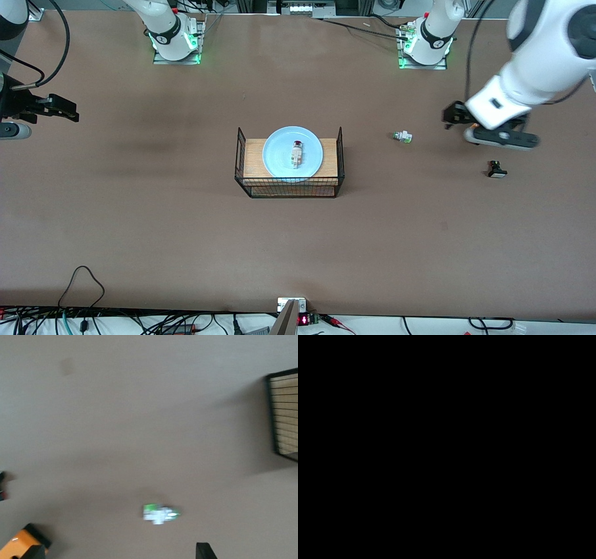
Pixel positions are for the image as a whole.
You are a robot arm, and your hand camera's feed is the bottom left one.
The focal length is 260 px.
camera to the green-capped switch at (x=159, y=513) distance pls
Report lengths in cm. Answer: 51.1
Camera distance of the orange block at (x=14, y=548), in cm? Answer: 48.7
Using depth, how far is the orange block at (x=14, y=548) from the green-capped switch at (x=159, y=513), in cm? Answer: 29.6
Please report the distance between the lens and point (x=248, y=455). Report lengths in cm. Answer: 52.4
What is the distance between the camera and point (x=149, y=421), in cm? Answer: 50.9
